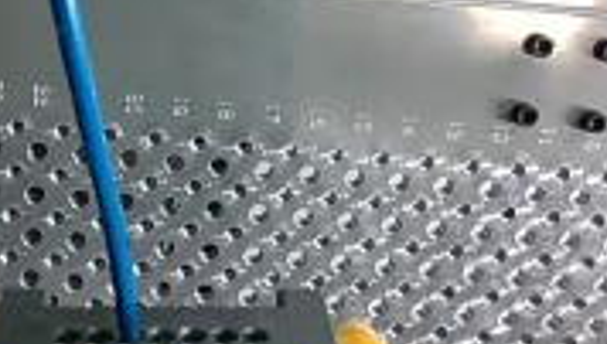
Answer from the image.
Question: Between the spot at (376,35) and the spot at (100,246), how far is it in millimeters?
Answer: I get 151 mm.

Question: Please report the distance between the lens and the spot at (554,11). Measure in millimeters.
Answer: It's about 454 mm away.

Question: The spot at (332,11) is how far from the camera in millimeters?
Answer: Depth: 438 mm.

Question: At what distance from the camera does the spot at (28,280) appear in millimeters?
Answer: Looks like 454 mm.

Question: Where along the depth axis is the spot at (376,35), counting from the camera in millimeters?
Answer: Estimated at 444 mm.

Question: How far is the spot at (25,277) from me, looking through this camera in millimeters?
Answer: Roughly 453 mm from the viewpoint.

